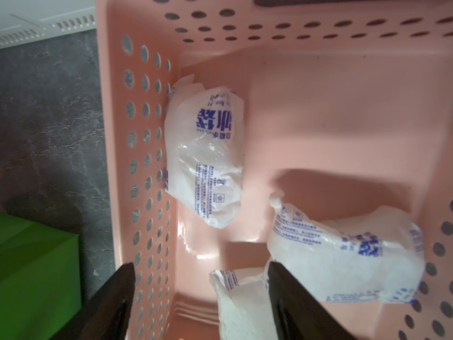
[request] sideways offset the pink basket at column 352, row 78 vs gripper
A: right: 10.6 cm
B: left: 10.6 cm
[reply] A: right: 10.6 cm
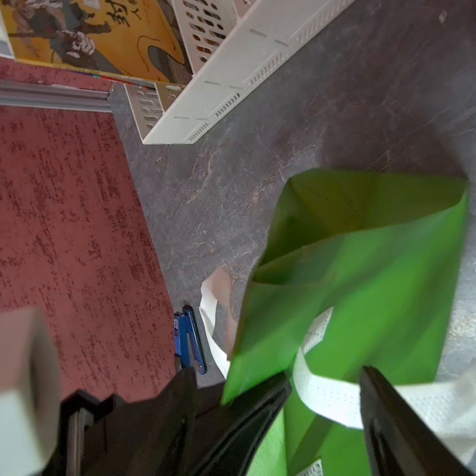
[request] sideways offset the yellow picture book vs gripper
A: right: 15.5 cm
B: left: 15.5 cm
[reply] B: left: 15.5 cm
